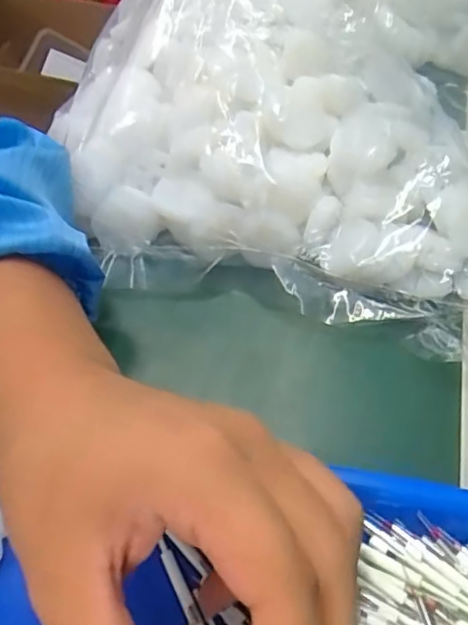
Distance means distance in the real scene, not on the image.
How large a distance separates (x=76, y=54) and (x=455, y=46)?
2.366 feet

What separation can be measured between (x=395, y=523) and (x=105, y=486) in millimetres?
134

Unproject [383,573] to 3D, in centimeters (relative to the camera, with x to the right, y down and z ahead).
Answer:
(6.2, 10.7, 23.7)

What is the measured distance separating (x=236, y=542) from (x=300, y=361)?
17.0cm

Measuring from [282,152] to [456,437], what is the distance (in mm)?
193

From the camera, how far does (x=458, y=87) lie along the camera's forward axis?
416mm

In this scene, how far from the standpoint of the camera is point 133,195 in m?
0.341

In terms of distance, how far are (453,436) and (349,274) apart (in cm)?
10.2

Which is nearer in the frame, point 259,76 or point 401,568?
point 401,568

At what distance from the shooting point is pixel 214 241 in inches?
13.00

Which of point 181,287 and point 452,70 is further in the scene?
point 452,70

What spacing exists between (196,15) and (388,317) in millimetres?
235

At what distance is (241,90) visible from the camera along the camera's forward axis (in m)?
0.343

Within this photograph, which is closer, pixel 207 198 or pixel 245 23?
pixel 207 198

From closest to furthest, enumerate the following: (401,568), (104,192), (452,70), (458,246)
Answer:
(401,568), (458,246), (104,192), (452,70)

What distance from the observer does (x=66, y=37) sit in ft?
3.022

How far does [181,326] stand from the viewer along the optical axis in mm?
342

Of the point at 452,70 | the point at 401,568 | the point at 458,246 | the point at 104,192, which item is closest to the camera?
the point at 401,568

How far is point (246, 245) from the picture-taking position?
0.327 m

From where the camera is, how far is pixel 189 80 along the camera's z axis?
35.7cm

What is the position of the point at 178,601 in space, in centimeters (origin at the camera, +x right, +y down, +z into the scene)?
(-2.3, 12.2, 25.4)

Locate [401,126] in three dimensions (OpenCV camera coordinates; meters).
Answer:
(0.113, -0.126, 0.366)

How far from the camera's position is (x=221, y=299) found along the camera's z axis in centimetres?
34.2
